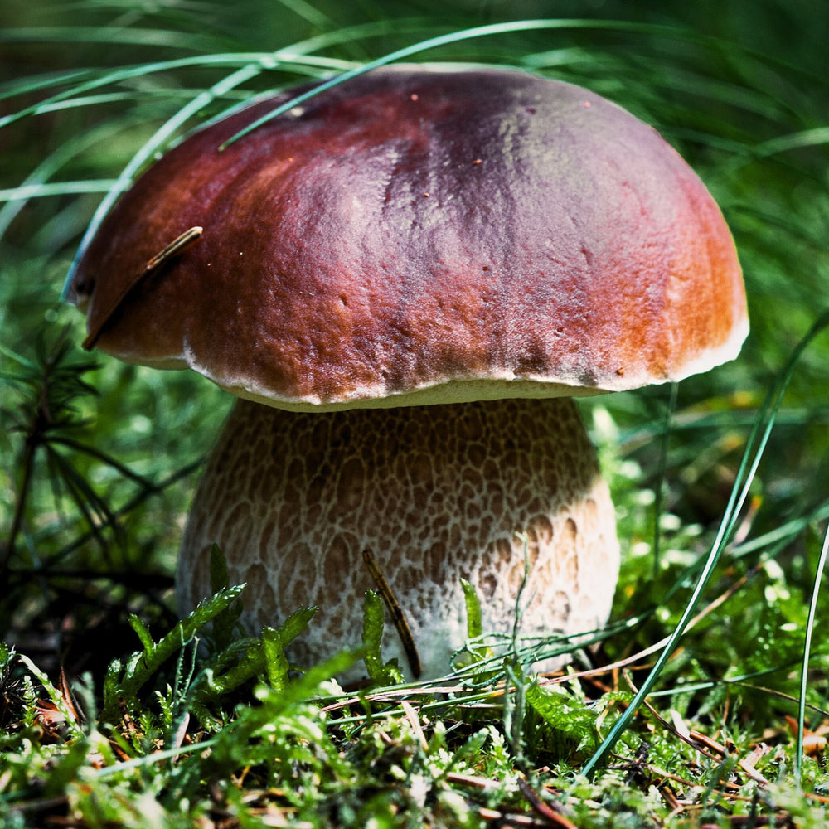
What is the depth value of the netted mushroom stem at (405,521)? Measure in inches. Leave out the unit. 8.1
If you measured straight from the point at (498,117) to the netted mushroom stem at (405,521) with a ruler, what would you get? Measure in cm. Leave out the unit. 7.4
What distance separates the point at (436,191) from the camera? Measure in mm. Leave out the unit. 185
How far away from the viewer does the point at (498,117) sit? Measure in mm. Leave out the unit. 199
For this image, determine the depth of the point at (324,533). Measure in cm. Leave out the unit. 20.6
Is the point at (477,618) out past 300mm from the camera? no
